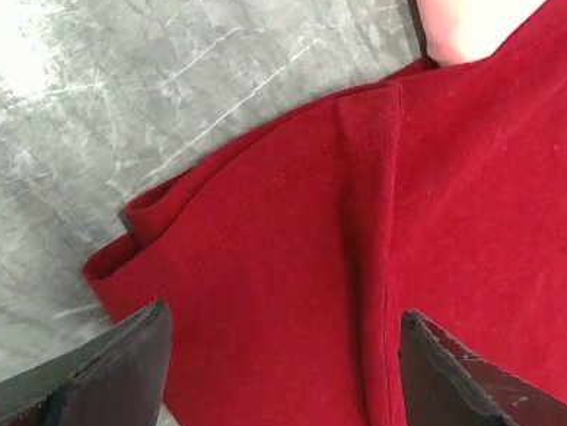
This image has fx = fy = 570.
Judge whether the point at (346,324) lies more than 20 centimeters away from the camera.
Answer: Yes
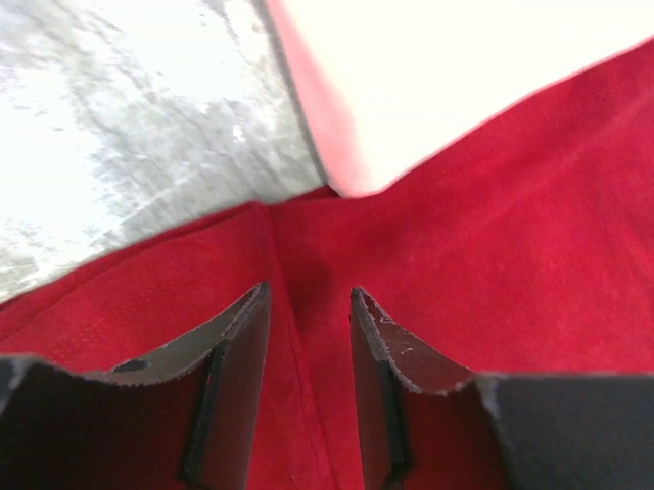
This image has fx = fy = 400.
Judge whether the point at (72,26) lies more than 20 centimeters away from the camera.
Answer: No
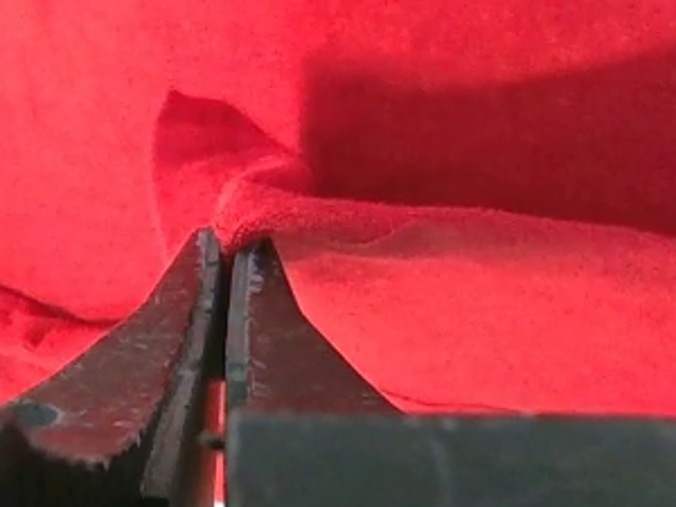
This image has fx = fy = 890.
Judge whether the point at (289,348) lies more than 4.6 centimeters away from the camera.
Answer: Yes
